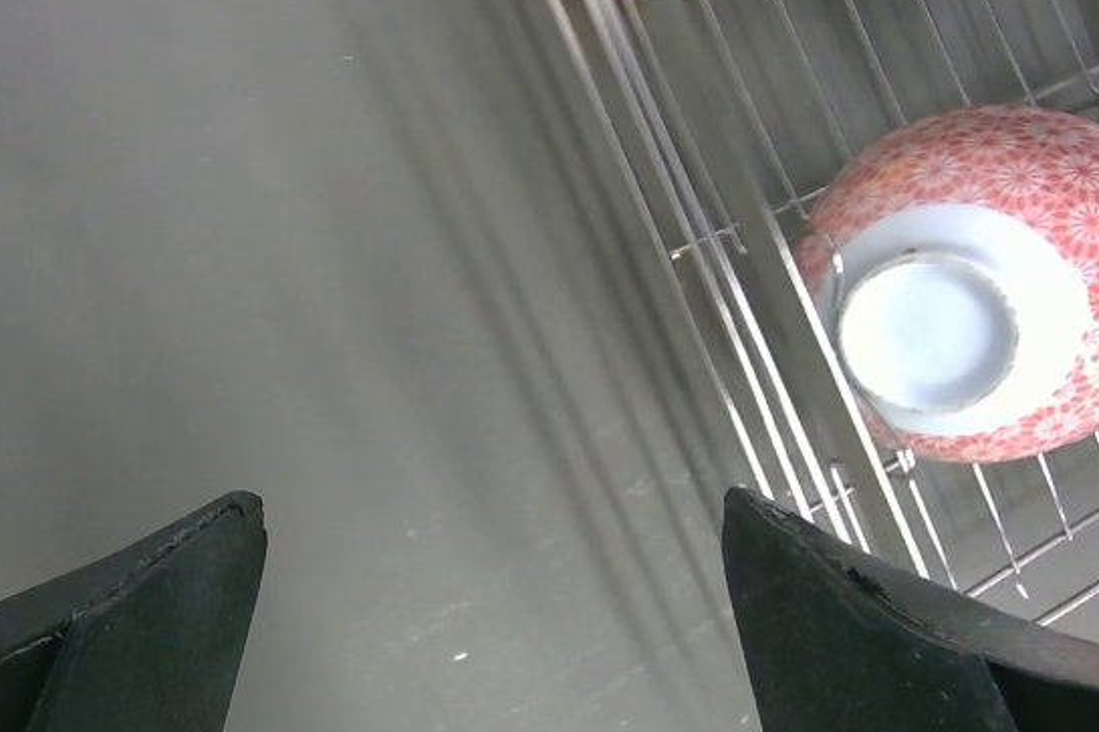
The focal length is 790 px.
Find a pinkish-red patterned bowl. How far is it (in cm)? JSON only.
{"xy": [968, 295], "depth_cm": 21.3}
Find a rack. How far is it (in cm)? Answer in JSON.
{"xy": [1001, 533], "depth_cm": 33.6}
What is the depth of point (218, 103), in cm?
27.7
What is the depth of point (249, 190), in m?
0.278
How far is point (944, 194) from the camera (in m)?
0.219
